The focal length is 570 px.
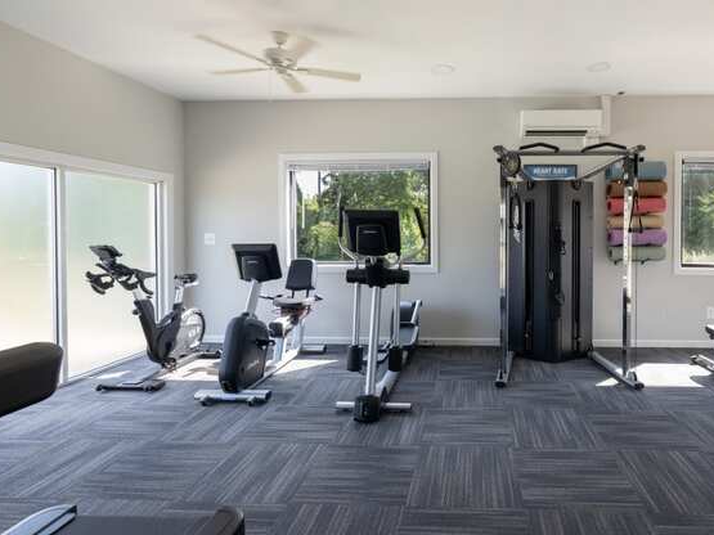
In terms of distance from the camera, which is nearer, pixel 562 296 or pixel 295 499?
pixel 295 499

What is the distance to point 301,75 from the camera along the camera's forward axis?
5.29 metres

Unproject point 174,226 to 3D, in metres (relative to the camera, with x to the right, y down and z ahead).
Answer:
(-1.98, -0.44, 6.24)

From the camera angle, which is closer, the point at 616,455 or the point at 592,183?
the point at 616,455

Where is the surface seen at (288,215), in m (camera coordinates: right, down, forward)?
(-0.76, -0.58, 6.40)

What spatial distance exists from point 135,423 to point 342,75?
2.88 meters

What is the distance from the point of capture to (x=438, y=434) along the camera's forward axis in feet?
11.5

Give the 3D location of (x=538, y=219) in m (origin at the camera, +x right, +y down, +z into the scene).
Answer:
(1.78, -0.47, 5.60)

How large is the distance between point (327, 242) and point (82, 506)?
13.7ft

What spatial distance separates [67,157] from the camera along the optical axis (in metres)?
4.64

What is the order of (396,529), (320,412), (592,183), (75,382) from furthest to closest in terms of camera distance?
1. (592,183)
2. (75,382)
3. (320,412)
4. (396,529)

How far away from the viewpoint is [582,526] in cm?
236

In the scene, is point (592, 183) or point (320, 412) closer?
point (320, 412)

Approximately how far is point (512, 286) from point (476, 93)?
6.62ft

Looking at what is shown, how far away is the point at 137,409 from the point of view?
4078 mm

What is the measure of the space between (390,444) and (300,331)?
258 centimetres

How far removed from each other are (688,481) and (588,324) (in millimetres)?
2978

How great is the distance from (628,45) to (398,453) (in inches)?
139

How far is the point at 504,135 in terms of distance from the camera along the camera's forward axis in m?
6.05

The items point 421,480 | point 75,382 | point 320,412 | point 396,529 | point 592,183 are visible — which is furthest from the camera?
point 592,183

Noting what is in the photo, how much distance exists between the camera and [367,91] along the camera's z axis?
5.90m

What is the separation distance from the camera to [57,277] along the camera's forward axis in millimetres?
4627

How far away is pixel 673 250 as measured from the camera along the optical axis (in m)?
5.96
